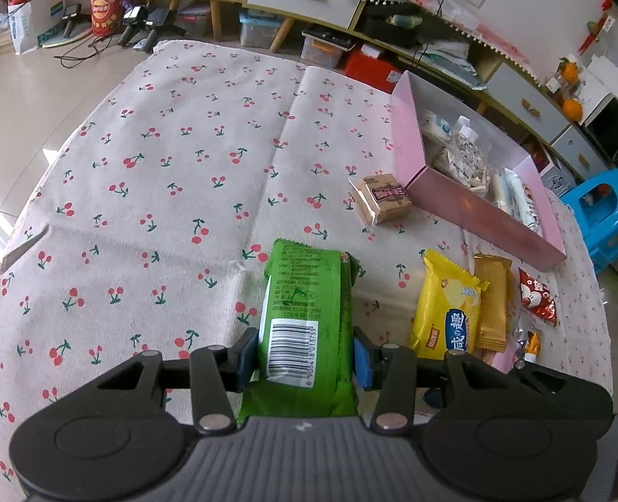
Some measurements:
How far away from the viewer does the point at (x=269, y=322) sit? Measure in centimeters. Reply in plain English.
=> It's 12.7cm away.
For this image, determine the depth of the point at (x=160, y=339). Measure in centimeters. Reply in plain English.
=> About 15.2cm.
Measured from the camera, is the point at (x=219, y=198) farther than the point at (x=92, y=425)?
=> Yes
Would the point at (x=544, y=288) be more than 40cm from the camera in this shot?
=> No
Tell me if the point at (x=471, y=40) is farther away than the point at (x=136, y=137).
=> Yes
